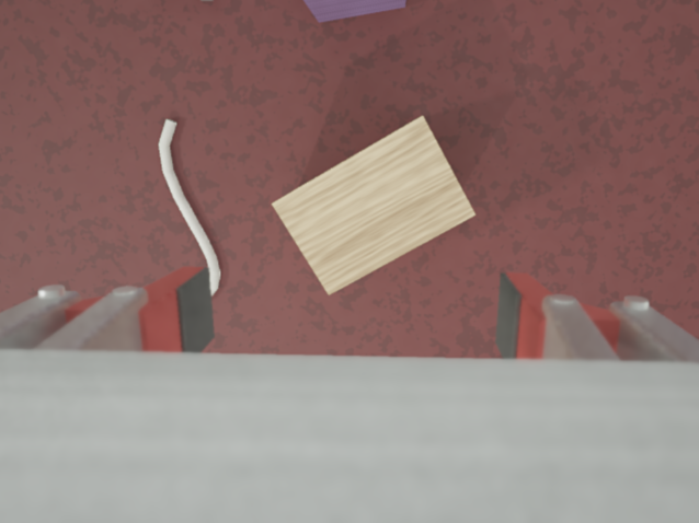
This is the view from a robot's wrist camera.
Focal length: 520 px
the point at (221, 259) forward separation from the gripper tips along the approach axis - 20.4 cm
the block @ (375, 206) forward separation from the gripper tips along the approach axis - 13.1 cm
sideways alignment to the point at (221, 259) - left 10.5 cm
